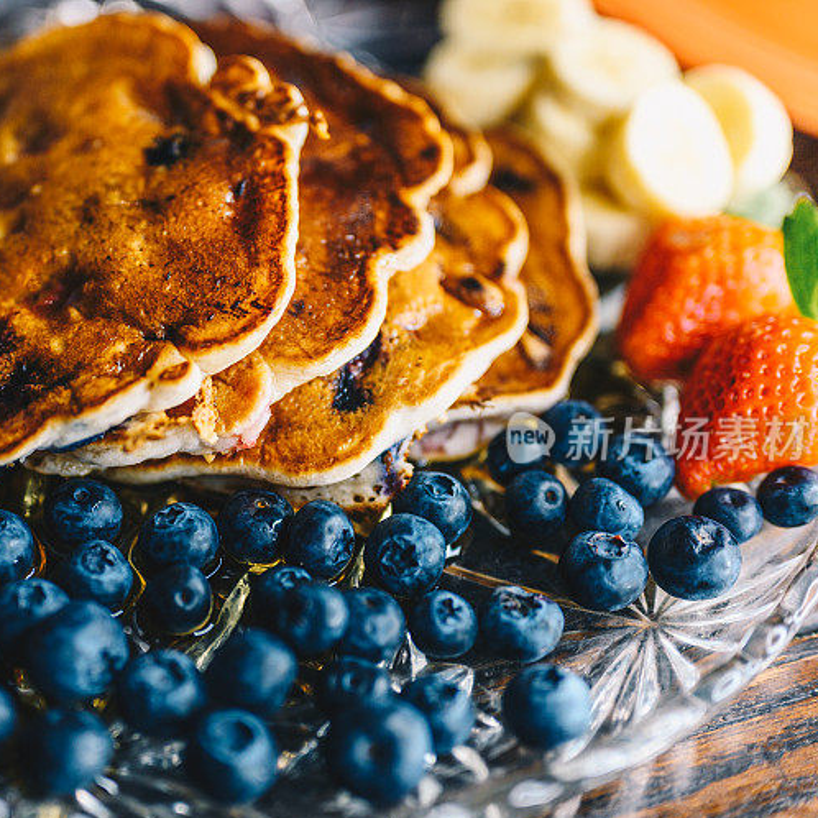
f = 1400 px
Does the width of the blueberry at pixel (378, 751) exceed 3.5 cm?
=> No.
